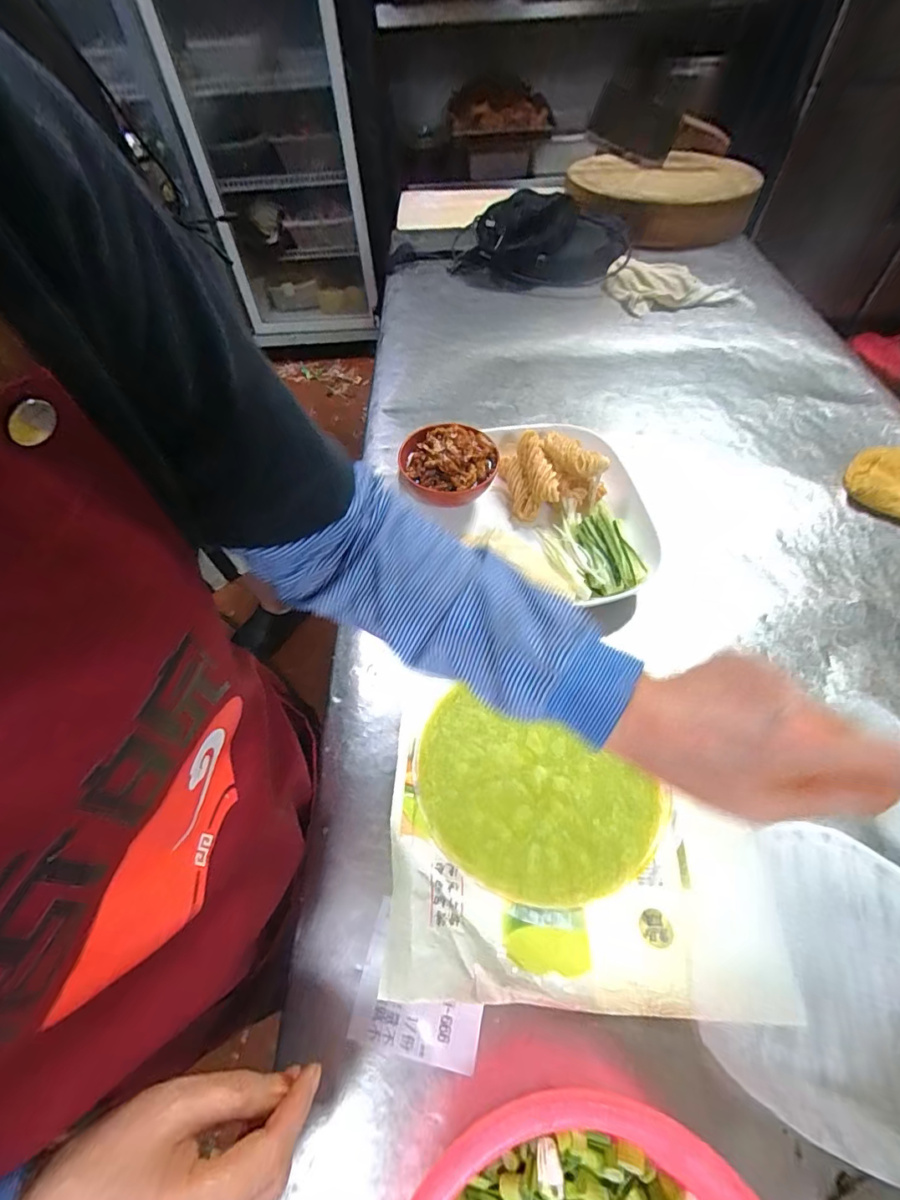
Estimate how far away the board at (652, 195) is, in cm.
107.1
